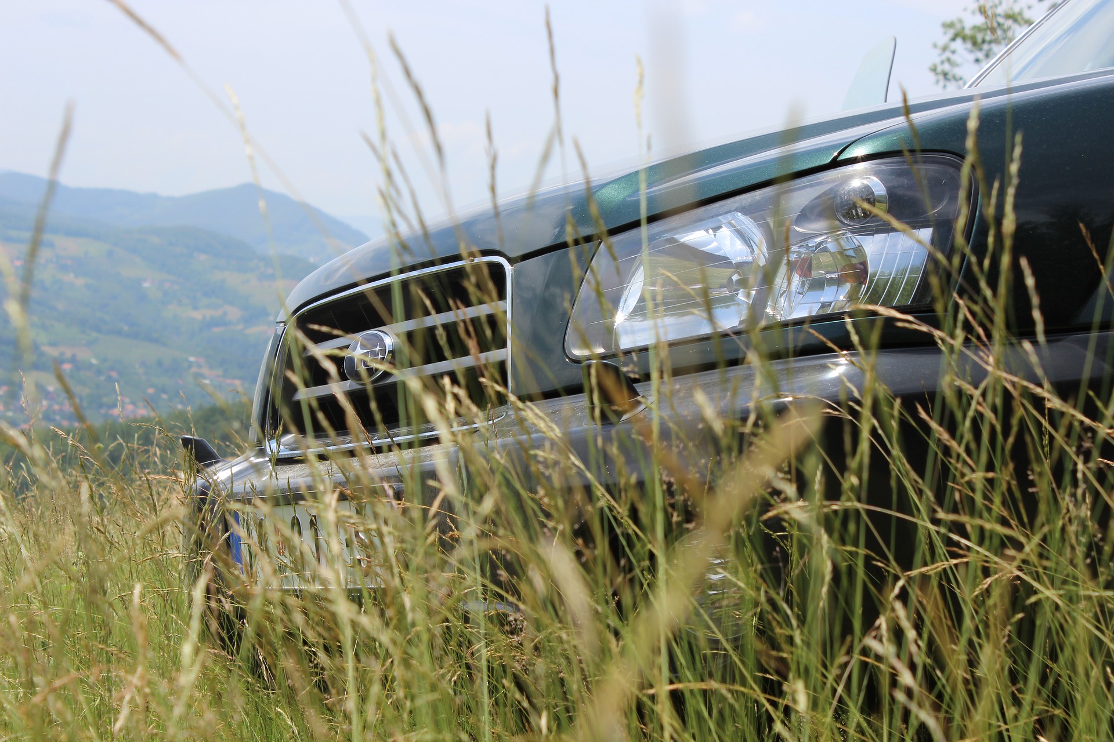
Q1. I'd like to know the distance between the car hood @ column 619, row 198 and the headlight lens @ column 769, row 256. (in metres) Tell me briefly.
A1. roughly 0.26 m

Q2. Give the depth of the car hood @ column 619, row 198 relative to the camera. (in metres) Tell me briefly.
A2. It's about 1.43 m away.

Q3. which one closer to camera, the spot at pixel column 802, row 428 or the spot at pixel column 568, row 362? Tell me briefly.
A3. The spot at pixel column 802, row 428 is the nearer one.

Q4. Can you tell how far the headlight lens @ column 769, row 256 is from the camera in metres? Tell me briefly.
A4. 1.28 m.

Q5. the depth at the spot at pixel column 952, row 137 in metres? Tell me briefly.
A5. Roughly 1.25 m from the viewpoint.

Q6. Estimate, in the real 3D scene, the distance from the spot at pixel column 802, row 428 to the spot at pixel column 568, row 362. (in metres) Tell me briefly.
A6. It's about 0.42 m.

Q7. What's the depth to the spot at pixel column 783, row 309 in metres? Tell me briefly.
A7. I'd say 1.27 m.

